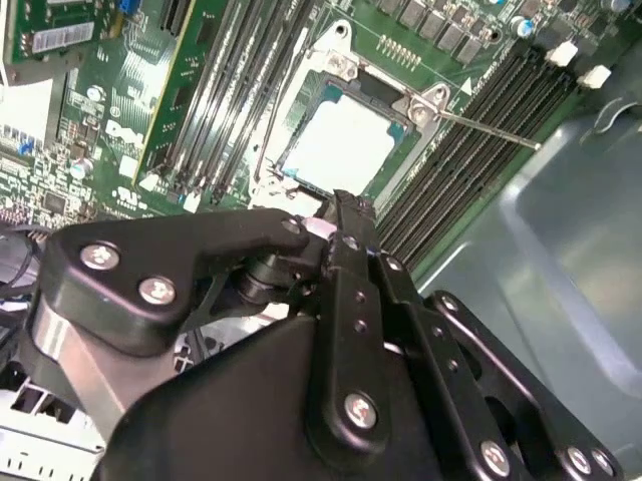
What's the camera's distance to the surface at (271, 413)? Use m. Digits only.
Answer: 0.062
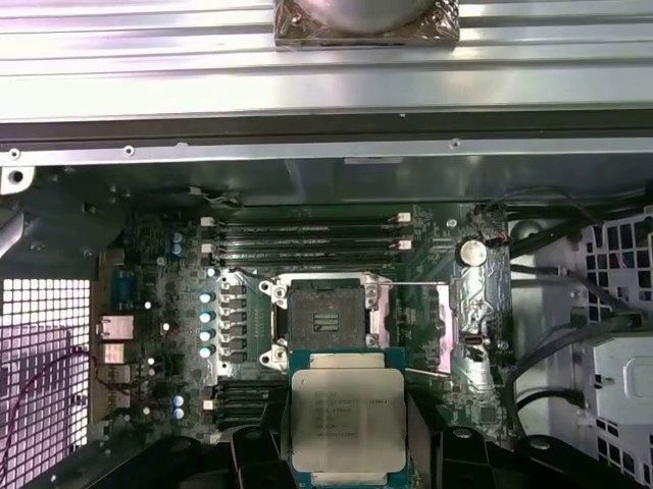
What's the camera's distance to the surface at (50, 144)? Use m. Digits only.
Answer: 0.172
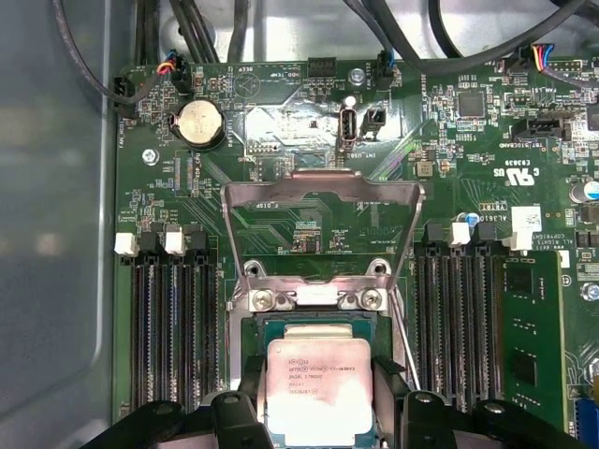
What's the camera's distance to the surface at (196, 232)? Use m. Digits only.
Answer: 0.150
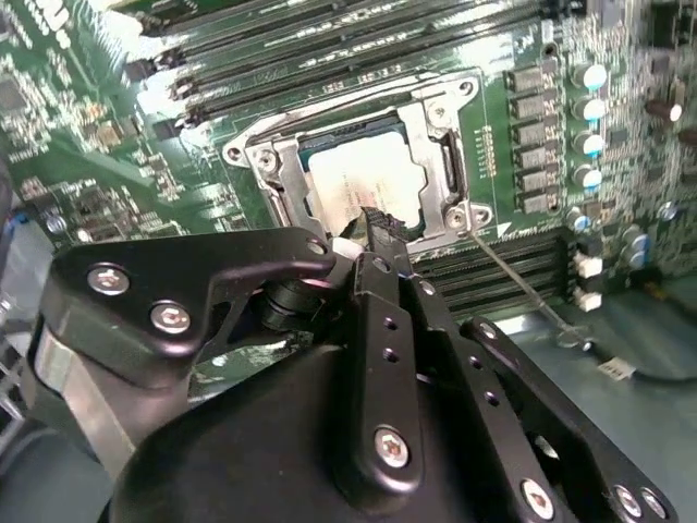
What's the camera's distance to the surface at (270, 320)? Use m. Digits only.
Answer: 0.107
